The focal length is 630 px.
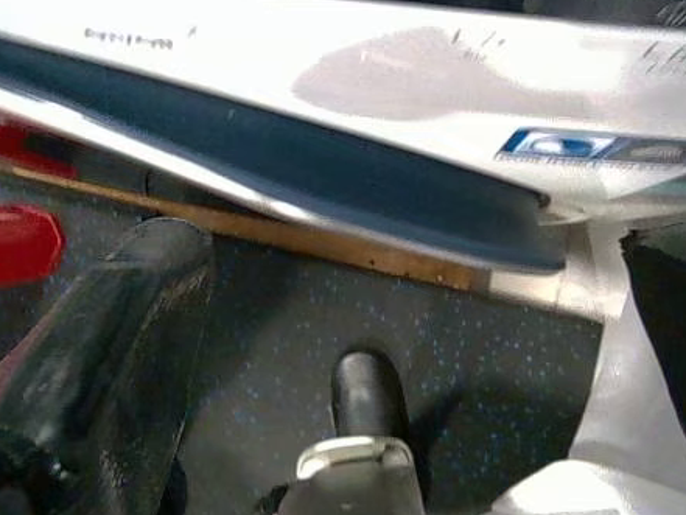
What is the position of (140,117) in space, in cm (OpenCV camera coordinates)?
(-4.8, -3.3, 14.3)

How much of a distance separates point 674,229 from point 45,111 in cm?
13.2

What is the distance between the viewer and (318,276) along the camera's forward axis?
2.112 feet

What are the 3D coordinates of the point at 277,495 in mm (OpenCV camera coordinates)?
(-34, 117, 319)

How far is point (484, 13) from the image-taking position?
0.09 metres

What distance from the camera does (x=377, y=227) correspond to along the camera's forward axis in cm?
15.6

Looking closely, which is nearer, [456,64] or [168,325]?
[168,325]

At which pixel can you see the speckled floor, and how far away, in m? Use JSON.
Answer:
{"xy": [255, 338], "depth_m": 0.646}

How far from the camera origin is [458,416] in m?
0.64

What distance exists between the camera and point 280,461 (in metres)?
0.65

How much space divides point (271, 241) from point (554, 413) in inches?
13.23

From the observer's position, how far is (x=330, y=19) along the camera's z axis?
3.97 inches

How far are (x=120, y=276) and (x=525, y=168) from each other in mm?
131

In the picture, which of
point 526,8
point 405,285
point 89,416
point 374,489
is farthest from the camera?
point 405,285

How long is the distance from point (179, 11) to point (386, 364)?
0.55 metres

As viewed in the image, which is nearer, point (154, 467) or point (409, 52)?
point (154, 467)

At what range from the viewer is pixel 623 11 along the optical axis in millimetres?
90

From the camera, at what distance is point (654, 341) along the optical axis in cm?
10.1
